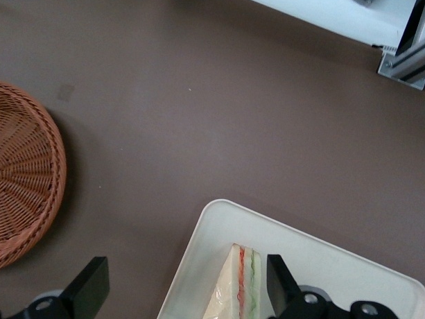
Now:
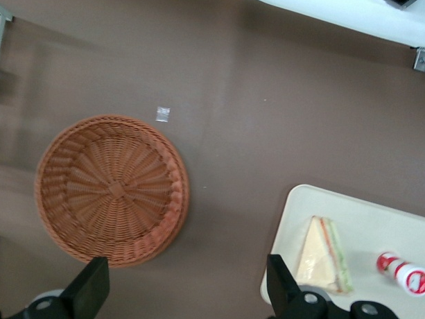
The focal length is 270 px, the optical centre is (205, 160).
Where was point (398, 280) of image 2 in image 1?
out of view
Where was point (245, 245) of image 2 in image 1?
[140, 271]
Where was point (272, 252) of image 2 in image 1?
[172, 283]
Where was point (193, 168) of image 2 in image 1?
[89, 162]
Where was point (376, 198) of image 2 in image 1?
[320, 231]
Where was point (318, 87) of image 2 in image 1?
[257, 81]
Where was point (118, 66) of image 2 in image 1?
[25, 32]
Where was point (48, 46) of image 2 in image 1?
out of view
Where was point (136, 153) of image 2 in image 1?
[21, 133]
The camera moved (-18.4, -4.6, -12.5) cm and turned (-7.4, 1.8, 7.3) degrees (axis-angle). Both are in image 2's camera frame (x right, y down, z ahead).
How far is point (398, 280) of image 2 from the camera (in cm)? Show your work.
In image 1: out of view, so can't triangulate
Estimated depth: about 50.5 cm
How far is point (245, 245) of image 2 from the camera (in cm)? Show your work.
In image 1: (140, 271)
Lens distortion: small
Corrected for the turn = (140, 271) rotated by (7.4, -1.8, -7.3) degrees = (146, 240)
Parallax in x = 146 - 245 = -99 px
Pixels from centre = 146 - 205 = -59 px
Depth = (focal length * move right - pixels from centre * move ahead) / parallax = (270 * (-18.4) - (-59) * (-12.5)) / (-99) = (-4968 - 737.5) / (-99) = -5705.5 / (-99) = 57.6 cm
